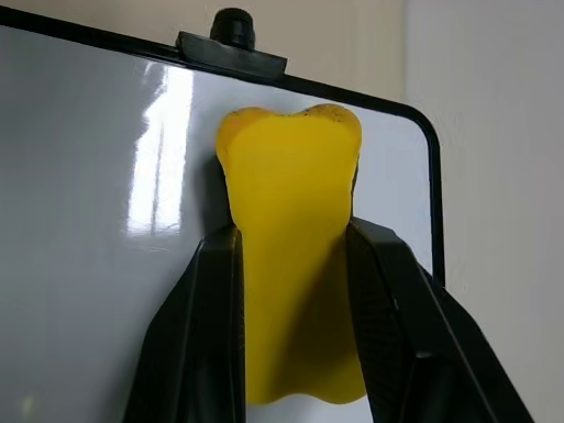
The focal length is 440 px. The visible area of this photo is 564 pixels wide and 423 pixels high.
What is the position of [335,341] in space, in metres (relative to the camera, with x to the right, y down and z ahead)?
(0.012, 0.029, 0.098)

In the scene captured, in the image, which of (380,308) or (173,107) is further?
(173,107)

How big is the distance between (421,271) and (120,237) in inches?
2.57

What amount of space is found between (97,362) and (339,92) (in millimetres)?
100

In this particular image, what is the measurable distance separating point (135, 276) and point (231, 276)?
0.114ft

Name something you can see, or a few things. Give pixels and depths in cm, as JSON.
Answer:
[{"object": "eraser", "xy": [291, 266], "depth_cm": 9.6}]

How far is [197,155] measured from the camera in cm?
11.0

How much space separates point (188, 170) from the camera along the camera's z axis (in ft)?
0.354

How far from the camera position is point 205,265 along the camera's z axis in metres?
0.079

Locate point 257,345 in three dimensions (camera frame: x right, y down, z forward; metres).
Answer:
(-0.005, 0.029, 0.094)

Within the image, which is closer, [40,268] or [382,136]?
[40,268]

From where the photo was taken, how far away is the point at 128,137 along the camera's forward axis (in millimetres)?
102

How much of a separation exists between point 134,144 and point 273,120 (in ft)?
0.113

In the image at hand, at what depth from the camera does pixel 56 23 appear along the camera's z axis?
0.316 feet

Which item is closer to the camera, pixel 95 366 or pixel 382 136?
pixel 95 366

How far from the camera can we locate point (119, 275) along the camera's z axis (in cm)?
9.7

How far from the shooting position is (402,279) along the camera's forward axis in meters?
0.075

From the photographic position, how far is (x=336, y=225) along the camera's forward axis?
9.9 cm
